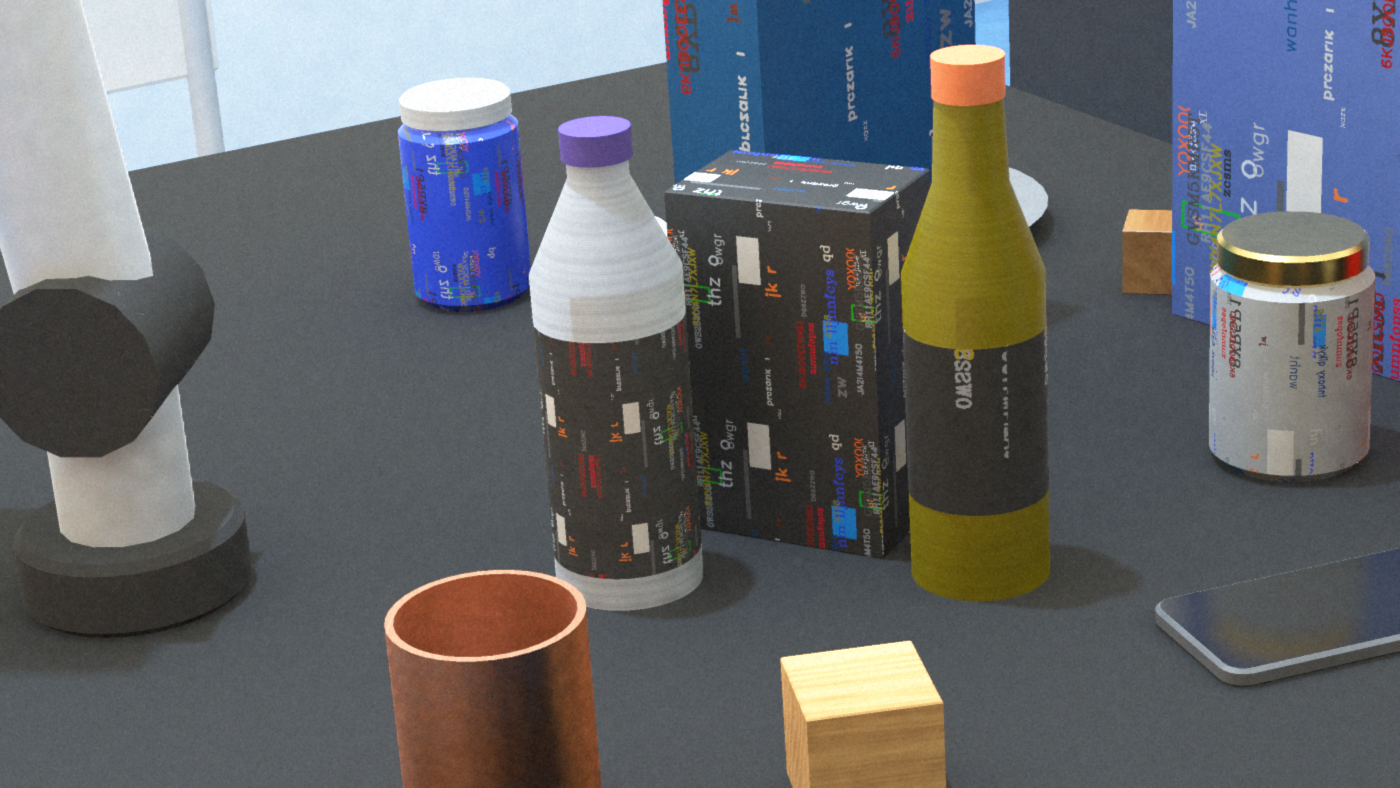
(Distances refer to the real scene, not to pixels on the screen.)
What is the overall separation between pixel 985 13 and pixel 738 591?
162.33 inches

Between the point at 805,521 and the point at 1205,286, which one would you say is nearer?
the point at 805,521

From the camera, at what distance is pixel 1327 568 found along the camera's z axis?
114.6 cm

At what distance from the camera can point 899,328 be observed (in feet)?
3.879

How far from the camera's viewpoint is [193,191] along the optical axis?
5.830ft

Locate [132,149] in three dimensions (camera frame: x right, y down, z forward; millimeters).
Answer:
(-920, -396, 4407)

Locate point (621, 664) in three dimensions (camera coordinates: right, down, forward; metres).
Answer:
(-0.032, 0.112, 1.123)

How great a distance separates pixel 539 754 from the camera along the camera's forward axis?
929 millimetres

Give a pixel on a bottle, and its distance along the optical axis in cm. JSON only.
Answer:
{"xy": [975, 353], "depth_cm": 111.4}

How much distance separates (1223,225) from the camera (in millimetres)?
1411

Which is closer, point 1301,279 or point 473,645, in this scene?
point 473,645

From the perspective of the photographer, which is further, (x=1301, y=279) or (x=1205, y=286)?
(x=1205, y=286)

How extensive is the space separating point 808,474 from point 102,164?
0.332m

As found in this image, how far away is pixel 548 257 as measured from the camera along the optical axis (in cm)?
112.7

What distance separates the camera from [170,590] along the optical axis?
1.169 m

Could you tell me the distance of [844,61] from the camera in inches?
52.10

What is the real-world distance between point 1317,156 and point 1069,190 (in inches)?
12.84

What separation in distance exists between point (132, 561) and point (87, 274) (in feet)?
0.412

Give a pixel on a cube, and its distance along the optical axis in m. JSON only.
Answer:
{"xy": [862, 719], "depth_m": 0.970}
